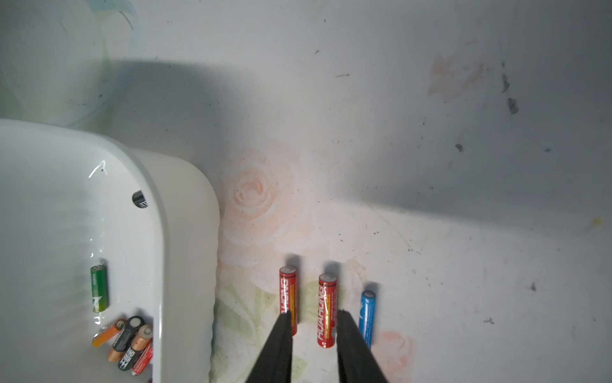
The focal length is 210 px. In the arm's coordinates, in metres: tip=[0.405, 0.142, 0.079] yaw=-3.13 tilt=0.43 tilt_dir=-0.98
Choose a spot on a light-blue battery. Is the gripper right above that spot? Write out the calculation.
Light-blue battery: pixel (367, 314)
Going straight down, the gripper lands at: (329, 259)
Gap right in the picture ~ 0.029 m
Gap up in the picture ~ -0.030 m
Picture right, in the arm's axes = (cos(yaw), sin(yaw)) = (cos(-3.13), sin(-3.13)) = (-1.000, -0.012)
Picture up, in the arm's axes = (-sin(yaw), cos(yaw)) = (0.012, -1.000)
Move = gap right * picture right + gap up * picture up = 0.029 * (-1.000, -0.012) + (-0.030) * (0.012, -1.000) = (-0.029, 0.030) m
Target = tip + move = (0.405, 0.142) + (-0.029, 0.030) = (0.376, 0.172) m
Distance to move = sqrt((-0.029)**2 + 0.030**2) = 0.042 m
Lined up (within 0.02 m)? 0.042 >= 0.02, so no
